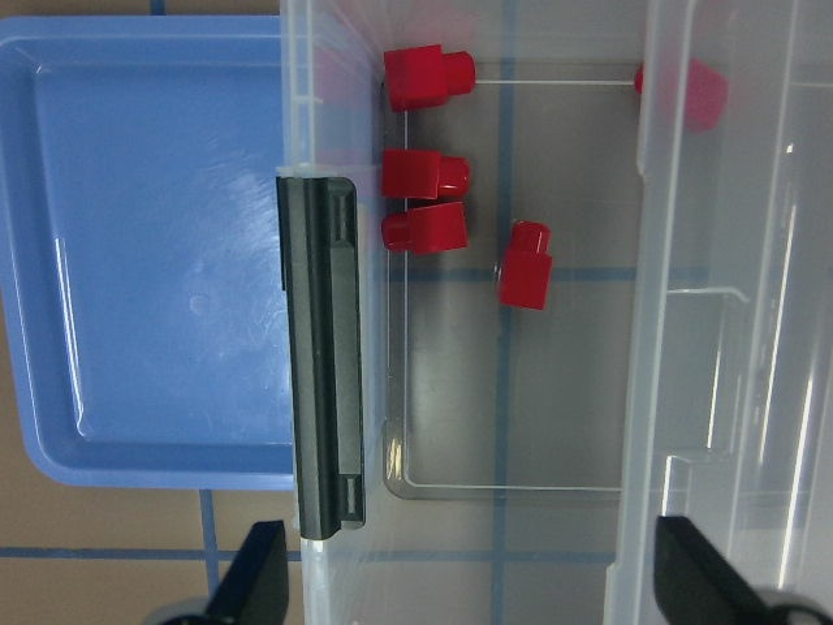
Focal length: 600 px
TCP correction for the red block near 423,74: 0.01 metres to the left, then 0.18 metres up
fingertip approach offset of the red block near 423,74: 0.24 metres
